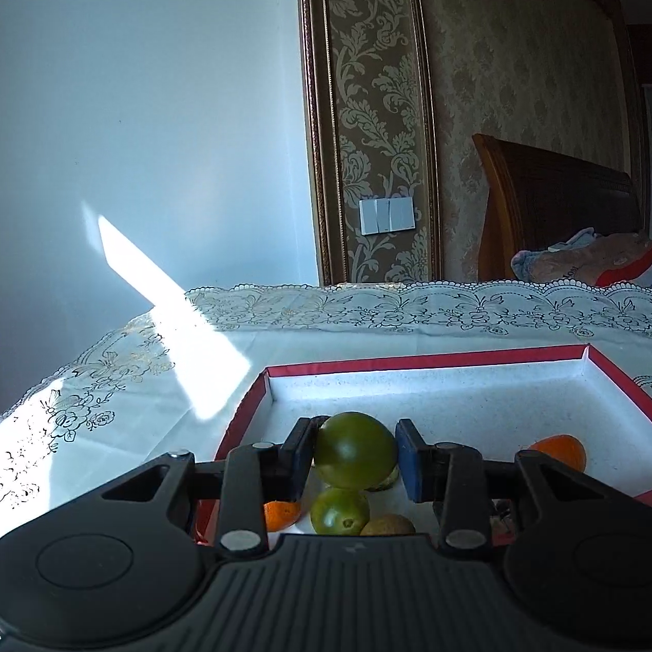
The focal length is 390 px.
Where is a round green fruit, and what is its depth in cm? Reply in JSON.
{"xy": [357, 453], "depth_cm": 13.7}
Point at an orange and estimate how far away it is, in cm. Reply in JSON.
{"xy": [280, 513], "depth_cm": 19.4}
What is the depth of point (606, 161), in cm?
180.5
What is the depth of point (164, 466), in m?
0.09
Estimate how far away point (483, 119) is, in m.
1.15
